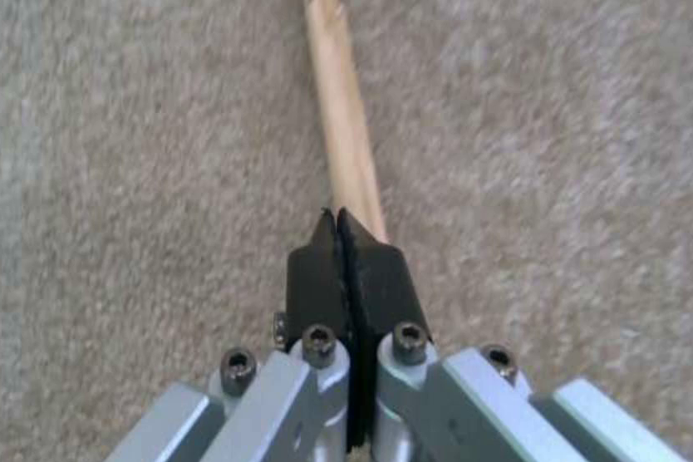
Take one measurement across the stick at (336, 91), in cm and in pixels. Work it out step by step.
True size ≈ 1.5 cm
Edge pixels: (317, 95), (358, 87)
Size in pixels = √((358 − 317)² + (95 − 87)²) = 42 px
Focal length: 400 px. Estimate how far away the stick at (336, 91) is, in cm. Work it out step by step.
Distance = focal length × true size / size in pixels = 400 × 1.5 / 42 = 14.3 cm
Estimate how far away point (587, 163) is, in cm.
16.6
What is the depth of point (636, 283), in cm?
16.5
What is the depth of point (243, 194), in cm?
15.7
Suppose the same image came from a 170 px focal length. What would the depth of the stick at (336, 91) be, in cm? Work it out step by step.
Distance = focal length × true size / size in pixels = 170 × 1.5 / 42 = 6.1 cm
